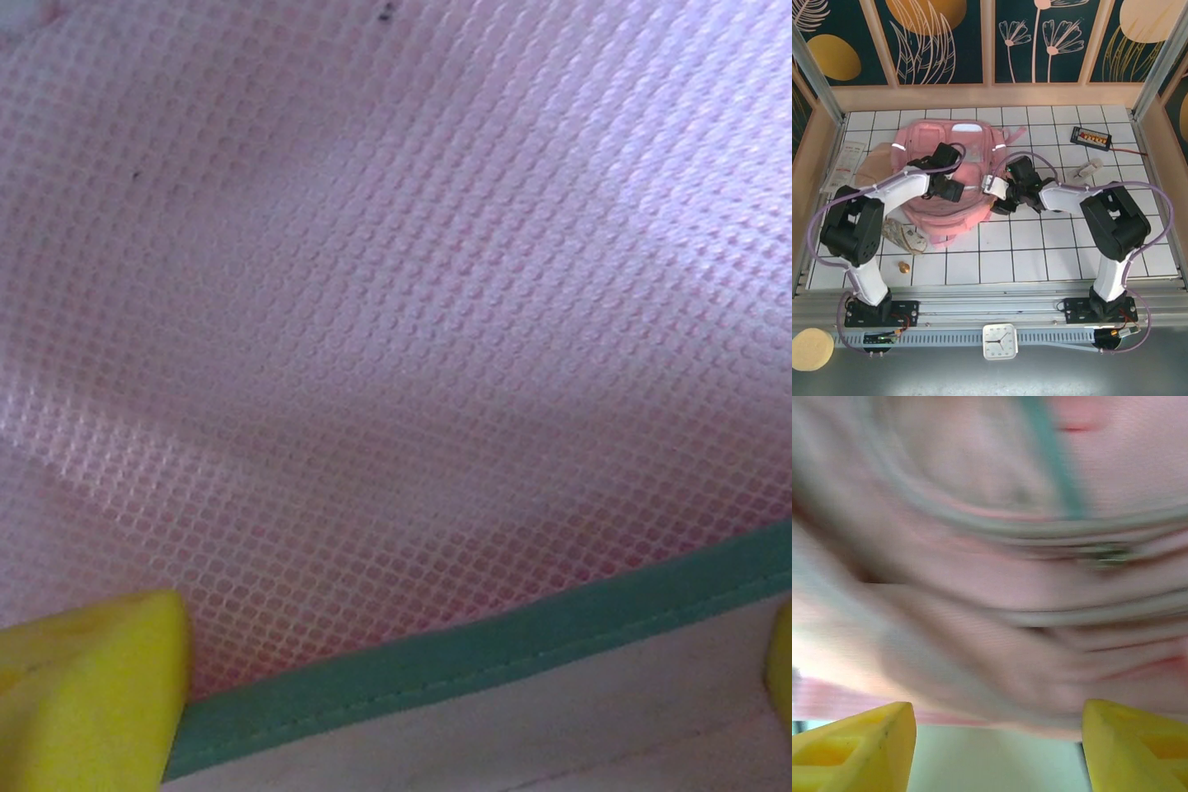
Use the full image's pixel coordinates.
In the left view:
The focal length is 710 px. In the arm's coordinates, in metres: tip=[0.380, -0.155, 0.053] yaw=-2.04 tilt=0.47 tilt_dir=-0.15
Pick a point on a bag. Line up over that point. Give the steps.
Bag: pixel (479, 259)
Where the gripper would land: (487, 624)
Gap right in the image ≈ 0.000 m
Gap up in the image ≈ 0.048 m
Image right, in the arm's axes = (cos(yaw), sin(yaw)) = (cos(-2.04), sin(-2.04)) = (-0.452, -0.892)
Image up, in the arm's axes = (-sin(yaw), cos(yaw)) = (0.892, -0.452)
Move = gap right · image right + gap up · image up = 0.000 · (-0.452, -0.892) + 0.048 · (0.892, -0.452) = (0.043, -0.022) m
Target = tip + move = (0.380, -0.155) + (0.043, -0.022) = (0.423, -0.177) m
Length of the move = √(0.043² + (-0.022)²) = 0.048 m
Already lined up (within 0.02 m)? 0.048 ≥ 0.02, so no
